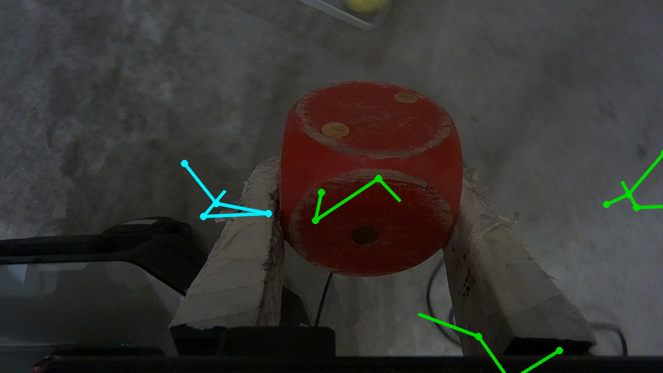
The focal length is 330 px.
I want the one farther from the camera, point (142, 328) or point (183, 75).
Point (183, 75)
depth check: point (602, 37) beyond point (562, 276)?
No
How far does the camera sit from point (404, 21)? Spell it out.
Four hundred ninety-two millimetres
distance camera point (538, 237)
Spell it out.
Five hundred forty-five millimetres
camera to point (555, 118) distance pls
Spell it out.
Five hundred six millimetres
